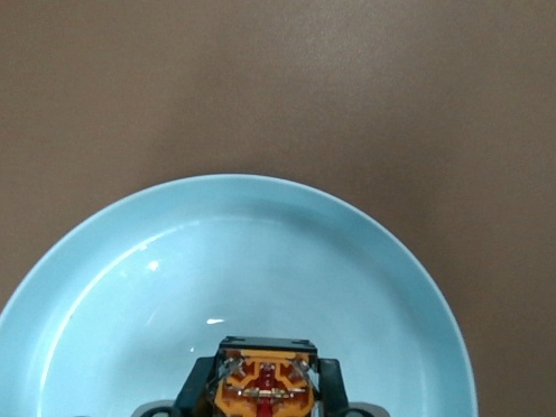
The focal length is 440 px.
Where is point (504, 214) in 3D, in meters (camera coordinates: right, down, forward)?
(0.106, 0.003, 0.198)

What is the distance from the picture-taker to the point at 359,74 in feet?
0.673

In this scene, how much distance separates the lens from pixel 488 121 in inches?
8.06

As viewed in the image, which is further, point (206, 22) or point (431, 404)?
point (206, 22)

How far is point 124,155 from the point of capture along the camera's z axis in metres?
0.194

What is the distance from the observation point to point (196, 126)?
0.197 metres

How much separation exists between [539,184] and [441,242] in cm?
5.7

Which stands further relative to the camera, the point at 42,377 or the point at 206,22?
the point at 206,22

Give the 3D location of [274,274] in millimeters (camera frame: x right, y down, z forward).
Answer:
(-2, 28, 182)

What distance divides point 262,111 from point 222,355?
0.362 feet

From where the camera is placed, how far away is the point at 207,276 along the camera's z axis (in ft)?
0.593

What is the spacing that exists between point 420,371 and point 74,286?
0.480ft

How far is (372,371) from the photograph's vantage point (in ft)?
0.585

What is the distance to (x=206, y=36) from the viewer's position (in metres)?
0.205

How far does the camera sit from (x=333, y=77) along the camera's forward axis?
204 mm

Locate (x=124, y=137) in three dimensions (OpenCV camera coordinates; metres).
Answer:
(-0.067, -0.031, 0.195)

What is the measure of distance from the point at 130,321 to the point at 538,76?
22.0cm

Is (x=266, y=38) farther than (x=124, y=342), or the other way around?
(x=266, y=38)

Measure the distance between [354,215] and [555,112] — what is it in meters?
0.119

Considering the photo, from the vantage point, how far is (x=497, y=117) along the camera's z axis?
0.673ft

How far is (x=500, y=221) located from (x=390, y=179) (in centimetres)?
5.5
